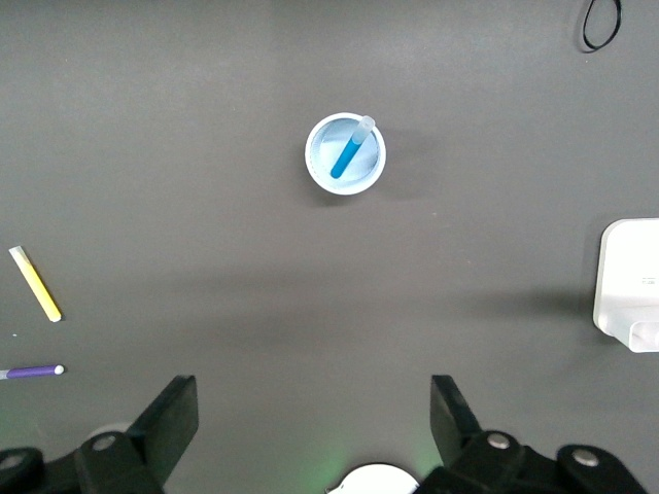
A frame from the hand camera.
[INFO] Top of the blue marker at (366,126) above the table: 11.0 centimetres
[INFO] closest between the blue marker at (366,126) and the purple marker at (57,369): The blue marker
